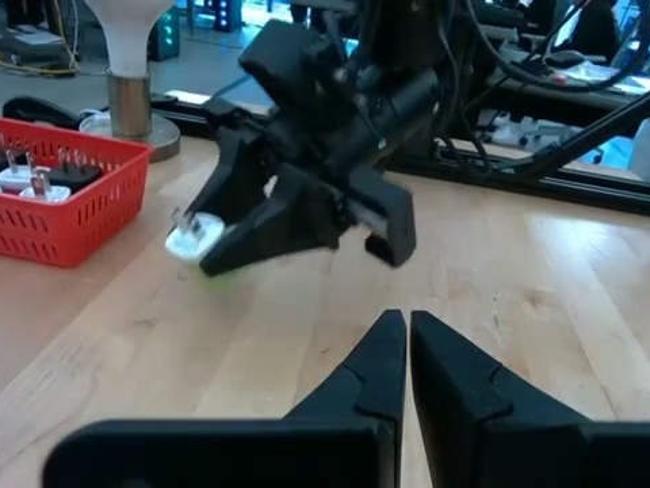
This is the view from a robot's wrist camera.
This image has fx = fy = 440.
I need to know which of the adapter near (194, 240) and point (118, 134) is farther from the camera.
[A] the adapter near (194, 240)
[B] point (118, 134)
B
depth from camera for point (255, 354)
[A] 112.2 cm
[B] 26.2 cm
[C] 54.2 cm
B
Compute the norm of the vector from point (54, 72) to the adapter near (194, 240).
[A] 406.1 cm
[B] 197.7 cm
A
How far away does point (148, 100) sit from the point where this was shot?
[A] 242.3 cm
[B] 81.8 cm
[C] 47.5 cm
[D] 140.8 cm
C
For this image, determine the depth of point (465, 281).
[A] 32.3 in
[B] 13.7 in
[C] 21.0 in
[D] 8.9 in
B
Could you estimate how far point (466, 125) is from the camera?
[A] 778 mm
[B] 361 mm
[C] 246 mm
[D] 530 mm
D
